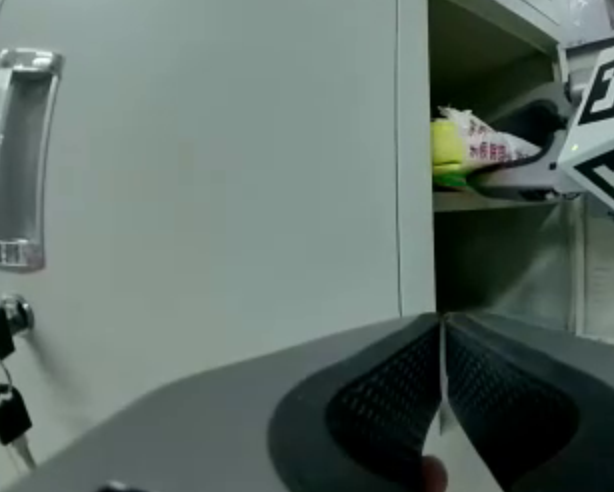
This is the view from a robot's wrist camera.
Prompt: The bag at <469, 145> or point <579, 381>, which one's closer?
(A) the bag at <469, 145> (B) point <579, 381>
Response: (B) point <579, 381>

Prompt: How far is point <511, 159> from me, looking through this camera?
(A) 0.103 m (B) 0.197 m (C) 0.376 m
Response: (B) 0.197 m

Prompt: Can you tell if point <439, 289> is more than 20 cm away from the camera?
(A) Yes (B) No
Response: (A) Yes

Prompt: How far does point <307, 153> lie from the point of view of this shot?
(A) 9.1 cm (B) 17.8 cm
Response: (B) 17.8 cm

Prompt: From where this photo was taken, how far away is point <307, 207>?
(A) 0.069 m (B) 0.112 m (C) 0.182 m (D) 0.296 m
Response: (C) 0.182 m

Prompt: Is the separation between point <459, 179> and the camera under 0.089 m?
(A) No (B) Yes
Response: (A) No

